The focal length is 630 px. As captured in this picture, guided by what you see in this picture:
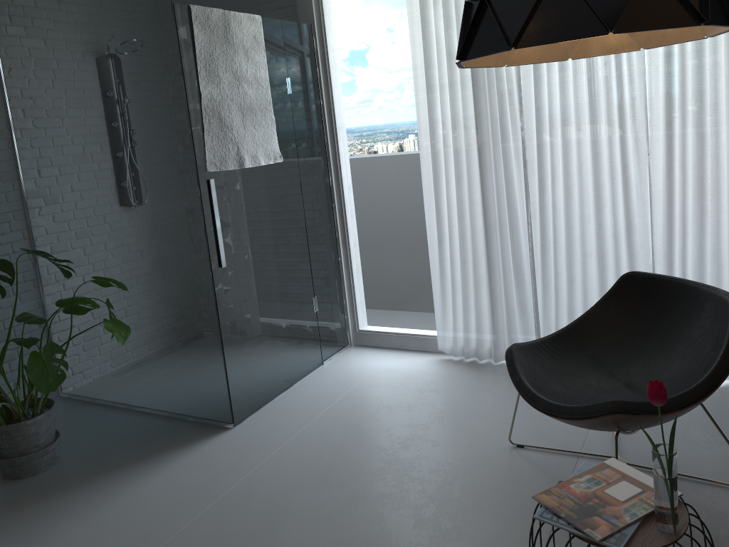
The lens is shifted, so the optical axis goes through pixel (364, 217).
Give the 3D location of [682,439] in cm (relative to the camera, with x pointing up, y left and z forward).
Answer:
(-94, -134, 266)

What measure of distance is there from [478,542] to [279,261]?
187 centimetres

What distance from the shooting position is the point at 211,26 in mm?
3105

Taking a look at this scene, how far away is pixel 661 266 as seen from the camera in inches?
125

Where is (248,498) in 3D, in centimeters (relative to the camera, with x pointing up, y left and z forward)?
(-115, 48, 257)

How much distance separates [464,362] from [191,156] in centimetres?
197

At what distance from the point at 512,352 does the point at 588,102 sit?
4.49 ft

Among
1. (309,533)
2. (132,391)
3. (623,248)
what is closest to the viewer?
(309,533)

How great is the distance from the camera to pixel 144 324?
11.2 ft

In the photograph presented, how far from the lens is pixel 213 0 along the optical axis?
435cm

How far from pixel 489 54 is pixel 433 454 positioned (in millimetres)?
2015

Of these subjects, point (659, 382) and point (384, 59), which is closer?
point (659, 382)

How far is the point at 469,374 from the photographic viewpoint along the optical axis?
3.56 metres

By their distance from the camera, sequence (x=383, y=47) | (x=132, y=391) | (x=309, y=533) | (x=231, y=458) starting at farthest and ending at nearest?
(x=383, y=47) > (x=132, y=391) > (x=231, y=458) > (x=309, y=533)

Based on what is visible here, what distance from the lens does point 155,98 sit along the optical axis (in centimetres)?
306

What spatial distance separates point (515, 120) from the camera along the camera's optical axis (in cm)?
338

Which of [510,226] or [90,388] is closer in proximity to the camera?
[510,226]

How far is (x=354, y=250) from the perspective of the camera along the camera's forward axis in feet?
13.7

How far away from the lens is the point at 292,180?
3.70 meters

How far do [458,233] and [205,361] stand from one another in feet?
5.18

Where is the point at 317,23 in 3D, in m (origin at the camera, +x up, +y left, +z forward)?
(1.21, 0.29, 3.92)

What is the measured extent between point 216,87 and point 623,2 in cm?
234

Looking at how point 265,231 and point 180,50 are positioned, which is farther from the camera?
point 265,231
